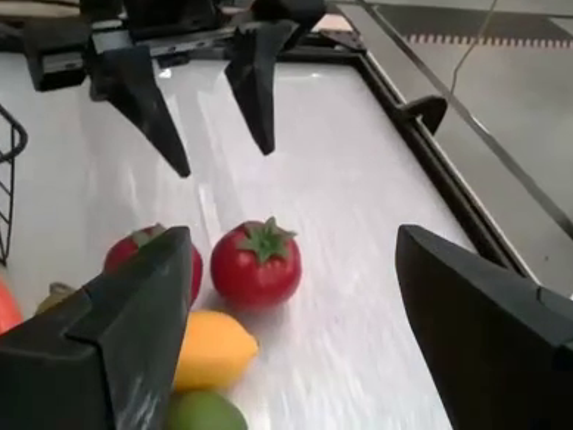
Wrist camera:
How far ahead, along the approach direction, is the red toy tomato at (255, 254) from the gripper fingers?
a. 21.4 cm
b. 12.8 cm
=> a
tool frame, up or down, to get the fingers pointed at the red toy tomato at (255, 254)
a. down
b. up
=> a
